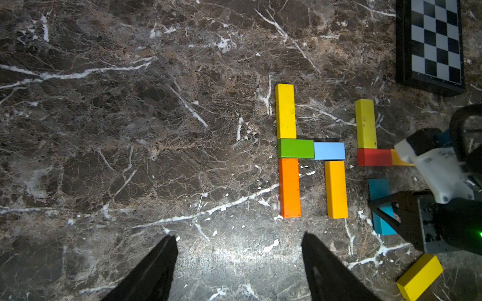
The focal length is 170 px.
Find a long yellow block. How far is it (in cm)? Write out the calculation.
Position in the image: (364, 104)
Opposite edges: (363, 98), (367, 148)
Span in the image = √((367 - 363)² + (148 - 98)²) = 50 px
Real span ≈ 8.9 cm
Distance = focal length × real span / span in the image = 170 × 8.9 / 50 = 30.3 cm
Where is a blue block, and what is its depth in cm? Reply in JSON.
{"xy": [328, 151], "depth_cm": 29.4}
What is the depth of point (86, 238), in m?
0.228
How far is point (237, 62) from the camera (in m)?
0.299
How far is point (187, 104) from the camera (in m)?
0.274
